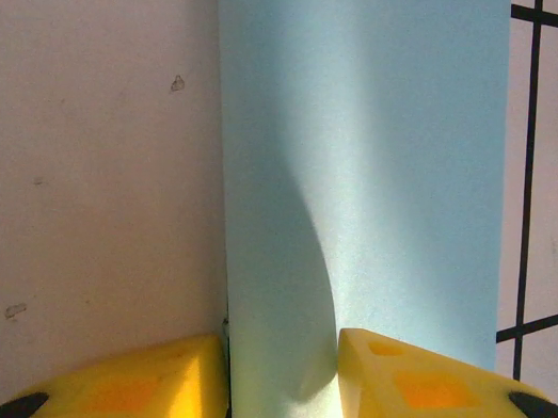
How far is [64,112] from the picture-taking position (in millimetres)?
73

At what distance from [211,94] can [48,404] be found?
60mm

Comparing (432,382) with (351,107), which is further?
(351,107)

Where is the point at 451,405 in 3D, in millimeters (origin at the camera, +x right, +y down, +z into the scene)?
(28, 32, 69)

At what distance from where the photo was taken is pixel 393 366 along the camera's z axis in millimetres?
74

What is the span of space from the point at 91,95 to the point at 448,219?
0.308ft

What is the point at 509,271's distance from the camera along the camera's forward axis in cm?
13.6

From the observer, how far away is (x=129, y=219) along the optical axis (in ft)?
0.264

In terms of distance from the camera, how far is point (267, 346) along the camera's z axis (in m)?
0.094

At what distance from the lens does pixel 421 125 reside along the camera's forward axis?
0.108 meters

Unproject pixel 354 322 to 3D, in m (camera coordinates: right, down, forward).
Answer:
(0.019, 0.028, 0.106)

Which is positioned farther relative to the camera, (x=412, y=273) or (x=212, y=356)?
(x=412, y=273)

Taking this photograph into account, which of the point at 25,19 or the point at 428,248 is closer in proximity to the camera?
the point at 25,19

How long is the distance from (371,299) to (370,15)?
68 mm

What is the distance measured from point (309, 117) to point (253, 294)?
0.133ft

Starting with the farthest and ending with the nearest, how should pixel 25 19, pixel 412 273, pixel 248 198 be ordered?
pixel 412 273 → pixel 248 198 → pixel 25 19

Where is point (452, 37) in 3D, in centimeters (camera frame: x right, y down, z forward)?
(4.6, -4.5, 11.0)

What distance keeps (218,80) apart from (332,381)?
0.075 m

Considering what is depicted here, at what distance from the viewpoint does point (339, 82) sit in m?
0.095

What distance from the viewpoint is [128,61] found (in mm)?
77

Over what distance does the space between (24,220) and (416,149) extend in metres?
0.089

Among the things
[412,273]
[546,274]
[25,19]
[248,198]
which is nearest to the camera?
[25,19]

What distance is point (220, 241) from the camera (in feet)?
0.293
